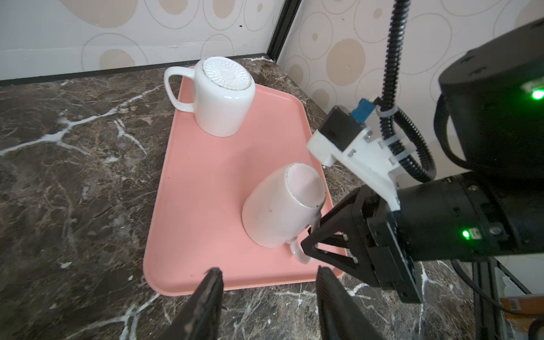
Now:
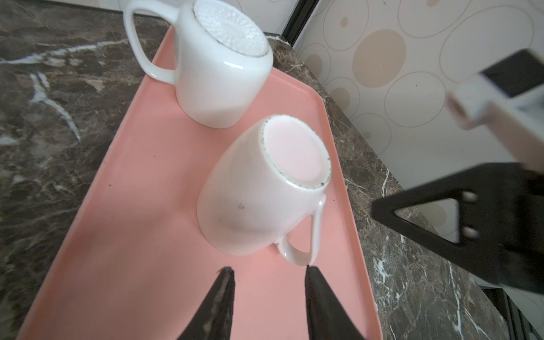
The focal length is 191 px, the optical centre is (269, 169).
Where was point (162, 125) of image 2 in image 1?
[190, 140]
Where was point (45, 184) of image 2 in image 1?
[136, 180]
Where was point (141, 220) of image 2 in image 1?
[187, 195]
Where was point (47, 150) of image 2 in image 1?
[132, 162]
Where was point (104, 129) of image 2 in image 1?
[157, 146]
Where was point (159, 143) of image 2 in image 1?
[189, 151]
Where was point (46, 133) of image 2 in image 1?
[130, 153]
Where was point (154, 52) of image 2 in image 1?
[177, 92]
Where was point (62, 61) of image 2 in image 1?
[127, 109]
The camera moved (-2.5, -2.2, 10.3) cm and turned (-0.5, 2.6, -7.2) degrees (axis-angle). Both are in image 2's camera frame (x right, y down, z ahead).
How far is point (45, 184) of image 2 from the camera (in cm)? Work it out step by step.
Same point in image 1: (136, 180)
Lens distortion: small
Without the rotation = (136, 180) rotated by (0.5, -2.6, 7.2) degrees = (122, 161)
Parallax in x = 122 − 45 = 77 px
Pixels from centre = 122 − 269 = -147 px
Depth = (focal length × move right − pixels from centre × move ahead) / parallax = (191 × (-2.5) − (-147) × 10.3) / 77 = (-477.5 − (-1514.1)) / 77 = 1036.6 / 77 = 13.5 cm
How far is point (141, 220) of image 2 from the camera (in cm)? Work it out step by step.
Same point in image 1: (187, 195)
Lens distortion: small
Without the rotation = (187, 195) rotated by (0.5, -2.6, 7.2) degrees = (174, 183)
Parallax in y = 183 − 220 = -37 px
Pixels from centre = 183 − 169 = 14 px
Depth = (focal length × move down − pixels from centre × move ahead) / parallax = (191 × (-2.2) − 14 × 10.3) / (-37) = (-420.2 − 144.2) / (-37) = -564.4 / (-37) = 15.3 cm
